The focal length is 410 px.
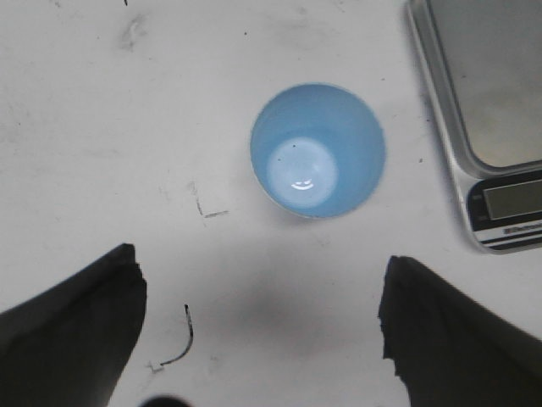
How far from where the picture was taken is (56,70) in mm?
310

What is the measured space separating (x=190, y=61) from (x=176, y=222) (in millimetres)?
122

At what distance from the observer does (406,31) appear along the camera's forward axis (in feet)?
1.07

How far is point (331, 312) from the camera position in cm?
29.0

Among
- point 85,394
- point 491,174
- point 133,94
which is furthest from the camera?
point 133,94

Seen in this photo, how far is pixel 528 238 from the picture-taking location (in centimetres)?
28.3

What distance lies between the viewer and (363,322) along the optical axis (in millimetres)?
290

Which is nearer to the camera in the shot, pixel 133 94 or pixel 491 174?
pixel 491 174

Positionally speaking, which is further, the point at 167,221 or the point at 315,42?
the point at 315,42

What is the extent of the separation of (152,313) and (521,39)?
1.028ft

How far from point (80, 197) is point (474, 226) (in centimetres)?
27.3

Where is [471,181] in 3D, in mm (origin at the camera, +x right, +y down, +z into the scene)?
(137, -2, 287)

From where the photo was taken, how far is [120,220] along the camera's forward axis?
294 millimetres

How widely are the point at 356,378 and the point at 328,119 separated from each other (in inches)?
6.89

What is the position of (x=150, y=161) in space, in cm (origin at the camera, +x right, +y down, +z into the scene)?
(-8.8, -1.7, 30.2)

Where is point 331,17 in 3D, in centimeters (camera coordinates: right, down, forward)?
(4.7, -13.0, 32.6)

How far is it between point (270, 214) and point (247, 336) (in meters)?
0.08

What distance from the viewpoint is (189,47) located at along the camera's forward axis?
0.32 m

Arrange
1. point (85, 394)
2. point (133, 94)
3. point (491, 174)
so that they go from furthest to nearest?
1. point (133, 94)
2. point (491, 174)
3. point (85, 394)

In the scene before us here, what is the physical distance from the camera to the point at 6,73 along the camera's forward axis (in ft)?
1.01

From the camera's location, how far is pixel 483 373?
0.238 ft

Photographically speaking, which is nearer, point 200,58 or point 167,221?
point 167,221

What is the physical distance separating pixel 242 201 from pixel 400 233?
0.12 meters
